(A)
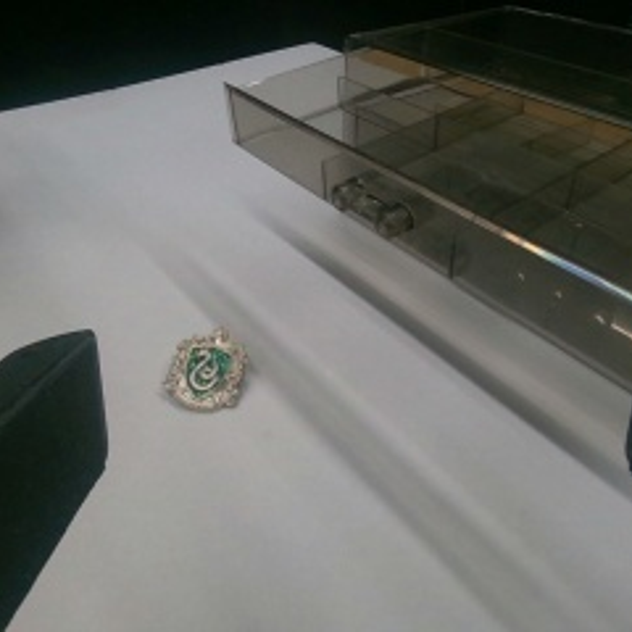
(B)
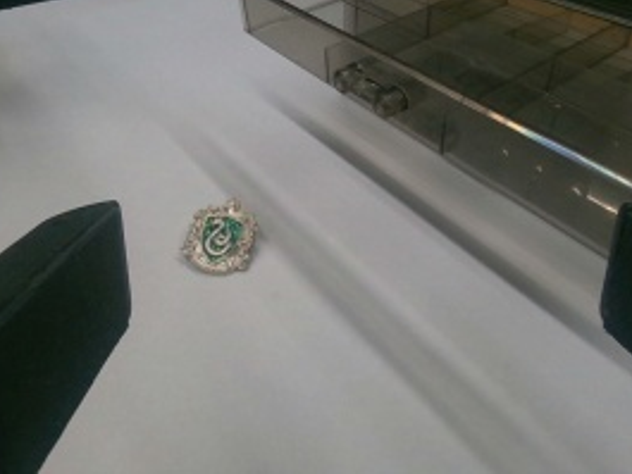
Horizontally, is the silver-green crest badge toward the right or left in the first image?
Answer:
left
